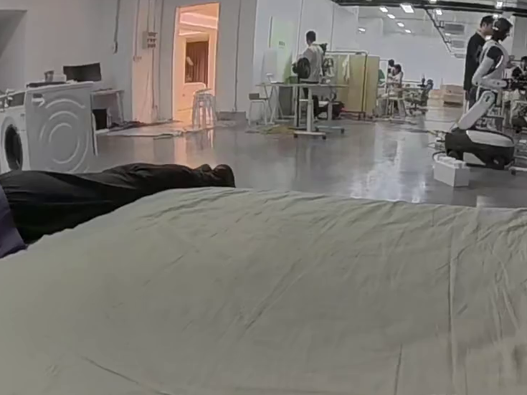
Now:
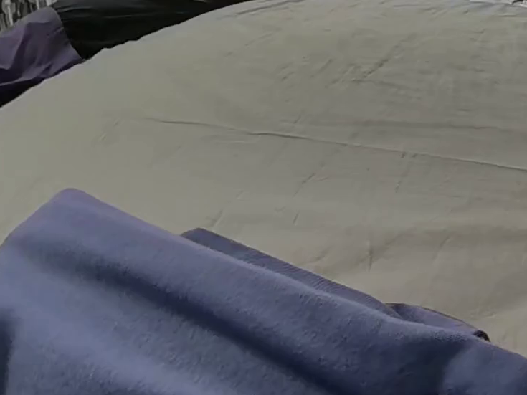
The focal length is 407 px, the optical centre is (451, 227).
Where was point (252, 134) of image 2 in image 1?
[159, 392]
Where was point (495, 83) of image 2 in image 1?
[345, 334]
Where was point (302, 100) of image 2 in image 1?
[195, 357]
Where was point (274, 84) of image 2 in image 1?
[177, 335]
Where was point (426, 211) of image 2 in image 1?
out of view
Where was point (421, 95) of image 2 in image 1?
[283, 354]
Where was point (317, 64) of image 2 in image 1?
[212, 311]
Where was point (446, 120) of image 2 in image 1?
[295, 384]
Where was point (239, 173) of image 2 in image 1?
out of view
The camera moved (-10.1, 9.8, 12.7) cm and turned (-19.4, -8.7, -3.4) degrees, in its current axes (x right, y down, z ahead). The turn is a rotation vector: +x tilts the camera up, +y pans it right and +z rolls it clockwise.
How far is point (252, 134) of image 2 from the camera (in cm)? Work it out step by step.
In image 1: (159, 392)
Lens distortion: too large to triangulate
Estimated depth ≈ 27.7 cm
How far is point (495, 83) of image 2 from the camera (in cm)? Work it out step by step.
In image 1: (345, 334)
Lens distortion: too large to triangulate
Estimated depth ≈ 38.5 cm
